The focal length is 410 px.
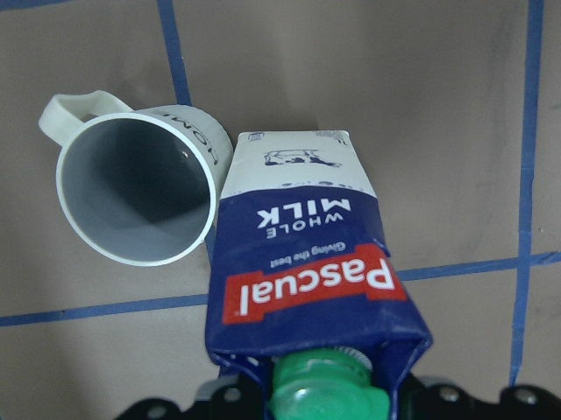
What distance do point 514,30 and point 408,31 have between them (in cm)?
7.1

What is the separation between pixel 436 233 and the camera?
317mm

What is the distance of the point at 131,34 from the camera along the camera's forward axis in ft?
0.903

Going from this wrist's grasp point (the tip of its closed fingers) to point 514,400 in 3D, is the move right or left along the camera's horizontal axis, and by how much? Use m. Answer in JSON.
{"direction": "right", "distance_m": 0.047}

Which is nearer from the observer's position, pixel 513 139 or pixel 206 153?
pixel 206 153

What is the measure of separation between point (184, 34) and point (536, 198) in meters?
0.282

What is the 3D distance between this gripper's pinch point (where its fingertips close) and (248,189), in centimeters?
7.7

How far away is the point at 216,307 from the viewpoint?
0.133 m

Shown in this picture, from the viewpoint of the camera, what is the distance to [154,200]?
0.958ft

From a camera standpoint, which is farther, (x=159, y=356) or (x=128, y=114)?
(x=159, y=356)

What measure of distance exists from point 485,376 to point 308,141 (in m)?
0.276

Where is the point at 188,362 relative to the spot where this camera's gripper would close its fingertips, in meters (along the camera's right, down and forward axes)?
(-0.095, 0.078, 0.201)

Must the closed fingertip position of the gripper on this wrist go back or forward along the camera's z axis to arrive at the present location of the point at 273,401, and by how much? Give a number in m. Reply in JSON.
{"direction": "back", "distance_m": 0.043}

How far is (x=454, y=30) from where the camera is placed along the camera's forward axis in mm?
271

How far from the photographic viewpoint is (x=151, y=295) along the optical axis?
340mm

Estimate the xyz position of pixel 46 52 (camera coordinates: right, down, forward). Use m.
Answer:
(-0.163, -0.109, 0.280)

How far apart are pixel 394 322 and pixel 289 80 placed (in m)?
0.207

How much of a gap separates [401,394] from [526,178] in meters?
0.248

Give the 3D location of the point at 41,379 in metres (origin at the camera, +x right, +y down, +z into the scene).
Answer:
(-0.220, 0.155, 0.370)

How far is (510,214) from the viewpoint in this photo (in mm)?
311

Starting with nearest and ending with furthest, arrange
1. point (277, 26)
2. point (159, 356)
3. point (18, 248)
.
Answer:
point (277, 26) → point (18, 248) → point (159, 356)

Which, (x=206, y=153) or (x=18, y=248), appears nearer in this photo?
(x=206, y=153)

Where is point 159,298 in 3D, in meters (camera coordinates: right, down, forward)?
(-0.102, 0.074, 0.341)

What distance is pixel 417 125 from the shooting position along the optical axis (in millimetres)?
291

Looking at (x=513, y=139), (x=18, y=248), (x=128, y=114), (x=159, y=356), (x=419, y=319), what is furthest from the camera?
(x=159, y=356)

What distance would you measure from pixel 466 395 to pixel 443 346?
26.5 cm

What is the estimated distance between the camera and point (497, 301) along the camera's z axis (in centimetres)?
33.5
